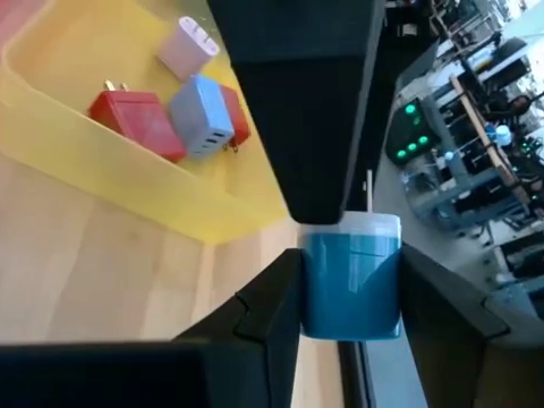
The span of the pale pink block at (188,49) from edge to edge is 5.1 cm.
